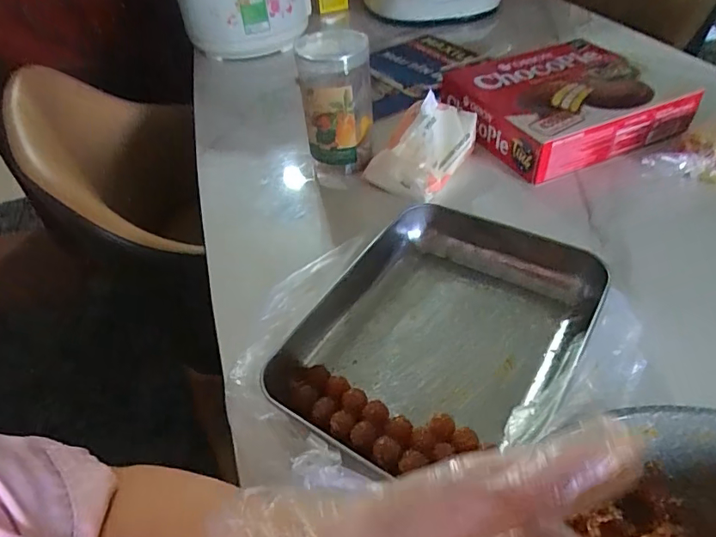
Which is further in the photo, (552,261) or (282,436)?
(552,261)

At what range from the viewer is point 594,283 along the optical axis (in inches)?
16.58

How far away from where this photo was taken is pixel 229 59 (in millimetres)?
942

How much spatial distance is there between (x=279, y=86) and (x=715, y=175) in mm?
703

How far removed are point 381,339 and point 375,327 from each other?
0.013 meters

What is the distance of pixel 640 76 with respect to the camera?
626 mm

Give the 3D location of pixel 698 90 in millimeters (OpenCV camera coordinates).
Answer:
(407, -213, 592)

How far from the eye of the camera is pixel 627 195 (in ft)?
1.842

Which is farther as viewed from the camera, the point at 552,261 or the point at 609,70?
the point at 609,70

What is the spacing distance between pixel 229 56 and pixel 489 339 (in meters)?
0.779

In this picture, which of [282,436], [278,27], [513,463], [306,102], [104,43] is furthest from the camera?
[104,43]

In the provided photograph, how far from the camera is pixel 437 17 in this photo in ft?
3.155

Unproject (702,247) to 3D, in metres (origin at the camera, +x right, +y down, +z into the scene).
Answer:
(0.343, -0.021, 0.495)

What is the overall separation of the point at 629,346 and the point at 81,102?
961 millimetres

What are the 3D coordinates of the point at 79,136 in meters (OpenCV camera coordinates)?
(-0.537, -0.255, 0.936)

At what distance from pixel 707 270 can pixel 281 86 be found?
74.2 cm

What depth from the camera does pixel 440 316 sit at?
0.453 meters

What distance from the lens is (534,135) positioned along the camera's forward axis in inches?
22.15

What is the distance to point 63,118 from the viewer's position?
0.912m

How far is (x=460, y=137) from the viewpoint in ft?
1.914

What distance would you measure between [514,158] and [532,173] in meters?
0.029

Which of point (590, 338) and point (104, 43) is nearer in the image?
point (590, 338)

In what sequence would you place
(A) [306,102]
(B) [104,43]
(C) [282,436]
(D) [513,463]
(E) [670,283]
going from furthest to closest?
1. (B) [104,43]
2. (A) [306,102]
3. (E) [670,283]
4. (C) [282,436]
5. (D) [513,463]
